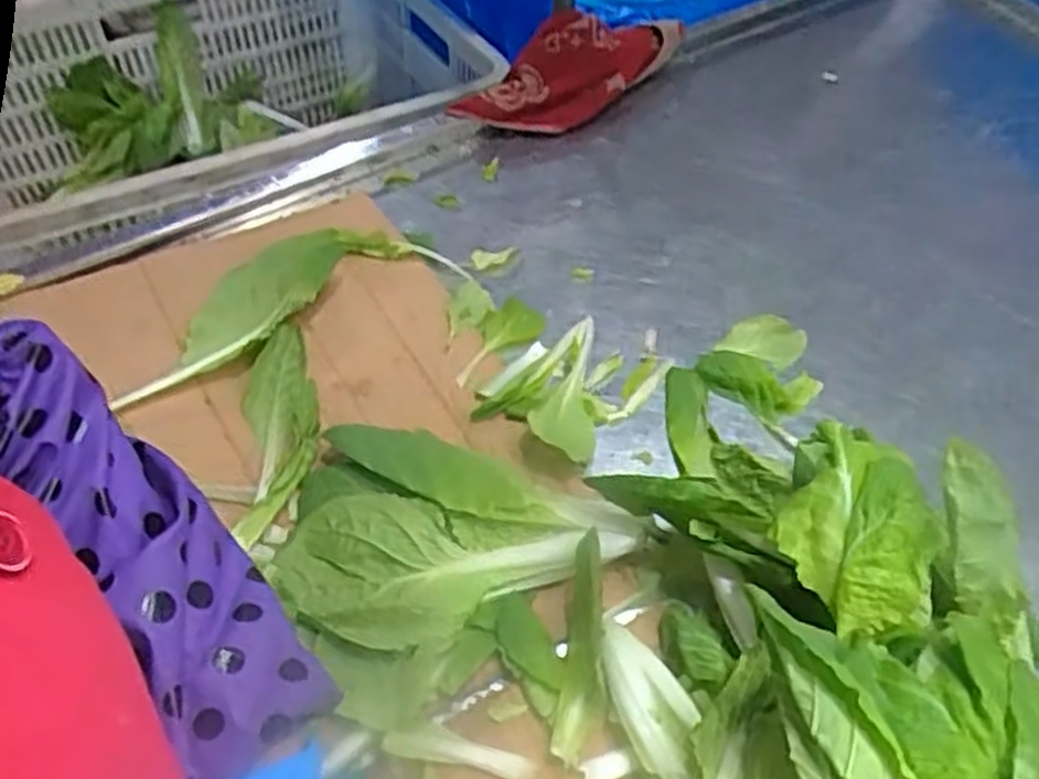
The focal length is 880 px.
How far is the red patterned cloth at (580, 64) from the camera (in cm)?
81.2
